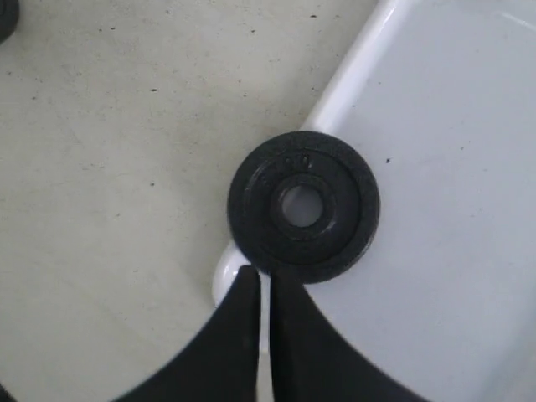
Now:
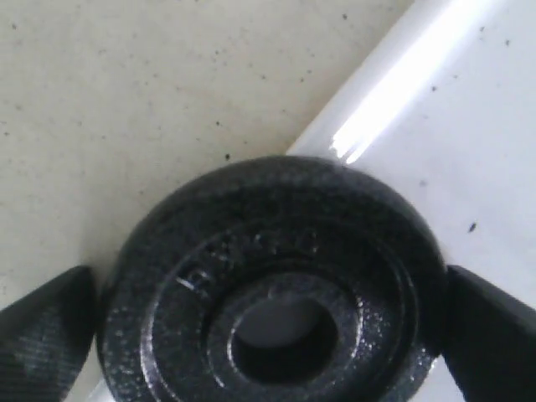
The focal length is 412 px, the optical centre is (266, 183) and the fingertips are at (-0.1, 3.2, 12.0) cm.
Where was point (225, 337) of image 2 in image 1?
[277, 201]
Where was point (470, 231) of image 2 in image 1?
[387, 162]
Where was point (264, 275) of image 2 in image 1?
[291, 175]
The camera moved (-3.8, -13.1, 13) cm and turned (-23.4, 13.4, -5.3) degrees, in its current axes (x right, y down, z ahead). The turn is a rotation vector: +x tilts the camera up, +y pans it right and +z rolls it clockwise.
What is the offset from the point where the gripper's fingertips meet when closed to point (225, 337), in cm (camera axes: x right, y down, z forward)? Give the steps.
Match in image 1: (277, 201)
Lens distortion: small
Without the rotation = (277, 201) rotated by (23.4, -13.4, 5.3) degrees = (182, 20)
Parallax in y = 20 - 337 = -317 px
Pixels from centre = 20 - 183 = -163 px
Depth = (focal length · move down - pixels from centre · move ahead) / parallax = (412 · (-13.1) - (-163) · 13) / (-317) = (-5397.2 - (-2119)) / (-317) = -3278.2 / (-317) = 10.3 cm
Right of the camera = (x - centre x) · depth / focal length = (225 - 266) · 10.3 / 412 = -1.0 cm
Down from the camera = (y - centre y) · depth / focal length = (337 - 183) · 10.3 / 412 = 3.9 cm
Offset = (right, down, depth) - fingertips = (-1.0, 3.9, 10.3) - (-0.1, 3.2, 12.0) = (-0.9, 0.7, -1.7) cm
Between the fingers? yes
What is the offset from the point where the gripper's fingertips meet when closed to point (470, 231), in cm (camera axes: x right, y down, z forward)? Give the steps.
Match in image 1: (387, 162)
Lens distortion: small
Without the rotation = (387, 162) rotated by (23.4, -13.4, 5.3) degrees = (303, -8)
Parallax in y = -8 - 231 = -239 px
Pixels from centre = -8 - 183 = -191 px
Depth = (focal length · move down - pixels from centre · move ahead) / parallax = (412 · (-13.1) - (-191) · 13) / (-239) = (-5397.2 - (-2483)) / (-239) = -2914.2 / (-239) = 12.2 cm
Right of the camera = (x - centre x) · depth / focal length = (470 - 266) · 12.2 / 412 = 6.0 cm
Down from the camera = (y - centre y) · depth / focal length = (231 - 183) · 12.2 / 412 = 1.4 cm
Offset = (right, down, depth) - fingertips = (6.0, 1.4, 12.2) - (-0.1, 3.2, 12.0) = (6.1, -1.8, 0.2) cm
Between the fingers? no
